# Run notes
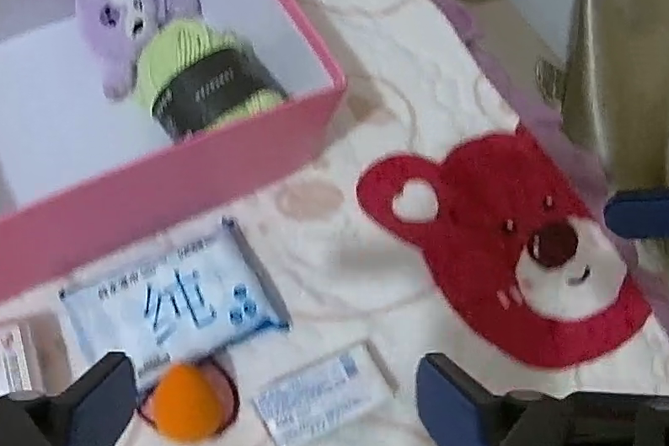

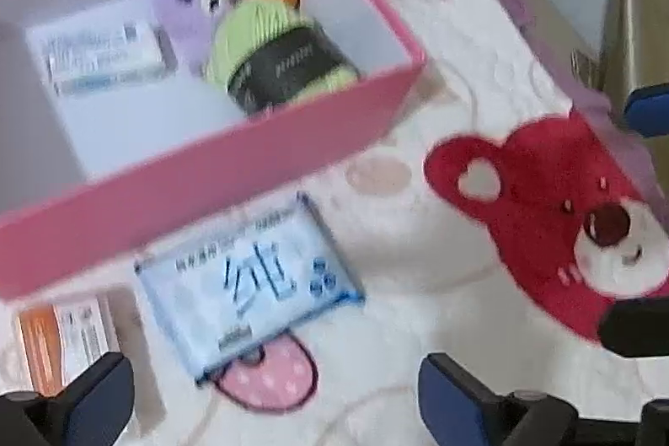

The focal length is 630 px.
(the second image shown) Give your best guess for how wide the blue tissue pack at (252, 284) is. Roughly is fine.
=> 82 mm
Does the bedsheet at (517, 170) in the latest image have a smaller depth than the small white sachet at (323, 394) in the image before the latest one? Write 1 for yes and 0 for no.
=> 0
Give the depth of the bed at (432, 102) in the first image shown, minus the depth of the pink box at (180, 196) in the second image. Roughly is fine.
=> 146 mm
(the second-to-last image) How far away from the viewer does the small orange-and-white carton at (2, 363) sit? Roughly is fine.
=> 346 mm
